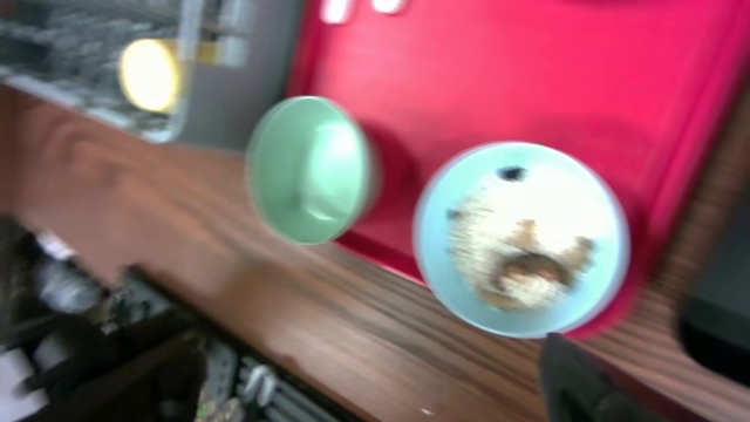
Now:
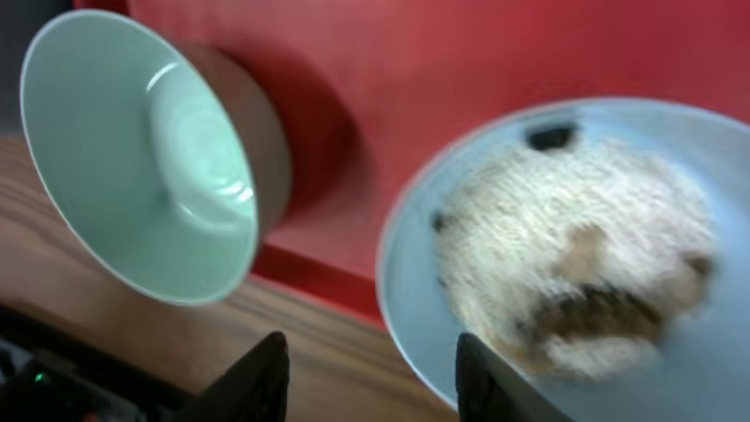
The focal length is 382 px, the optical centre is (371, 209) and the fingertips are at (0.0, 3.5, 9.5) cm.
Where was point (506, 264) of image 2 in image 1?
[485, 239]
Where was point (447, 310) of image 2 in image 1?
[452, 267]
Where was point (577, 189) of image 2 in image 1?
[524, 201]
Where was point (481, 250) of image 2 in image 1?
[473, 232]
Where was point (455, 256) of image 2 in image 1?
[458, 235]
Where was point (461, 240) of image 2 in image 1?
[462, 226]
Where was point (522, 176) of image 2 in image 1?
[497, 193]
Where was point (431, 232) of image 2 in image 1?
[446, 221]
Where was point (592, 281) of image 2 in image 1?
[530, 249]
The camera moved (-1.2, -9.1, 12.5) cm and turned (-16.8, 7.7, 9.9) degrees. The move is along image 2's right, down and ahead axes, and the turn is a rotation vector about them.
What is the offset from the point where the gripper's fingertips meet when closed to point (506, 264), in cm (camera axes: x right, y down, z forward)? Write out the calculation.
Same point in image 1: (485, 239)
Lens distortion: small
With the camera's turn undone = (485, 239) rotated by (16.8, -7.7, -9.9) degrees = (427, 111)
Parallax in y = 111 - 264 = -153 px
Pixels from centre = 111 - 209 = -98 px
Depth = (focal length × move down - pixels from centre × move ahead) / parallax = (382 × (-9.1) - (-98) × 12.5) / (-153) = (-3476.2 - (-1225)) / (-153) = -2251.2 / (-153) = 14.7 cm
Right of the camera = (x - centre x) × depth / focal length = (506 - 371) × 14.7 / 382 = 5.2 cm
Down from the camera = (y - centre y) × depth / focal length = (264 - 209) × 14.7 / 382 = 2.1 cm
From the fingertips = (right, down, depth) - fingertips = (5.2, 2.1, 14.7) - (0.0, 3.5, 9.5) = (5.2, -1.4, 5.2) cm
Would the fingertips close on that exact spot? no
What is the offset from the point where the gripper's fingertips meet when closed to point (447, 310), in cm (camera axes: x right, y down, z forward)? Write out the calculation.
Same point in image 1: (452, 267)
Lens distortion: small
With the camera's turn undone = (452, 267) rotated by (16.8, -7.7, -9.9) degrees = (399, 144)
Parallax in y = 144 - 310 = -166 px
Pixels from centre = 144 - 209 = -65 px
Depth = (focal length × move down - pixels from centre × move ahead) / parallax = (382 × (-9.1) - (-65) × 12.5) / (-166) = (-3476.2 - (-812.5)) / (-166) = -2663.7 / (-166) = 16.0 cm
Right of the camera = (x - centre x) × depth / focal length = (447 - 371) × 16.0 / 382 = 3.2 cm
Down from the camera = (y - centre y) × depth / focal length = (310 - 209) × 16.0 / 382 = 4.2 cm
From the fingertips = (right, down, depth) - fingertips = (3.2, 4.2, 16.0) - (0.0, 3.5, 9.5) = (3.2, 0.7, 6.5) cm
Would the fingertips close on that exact spot? no
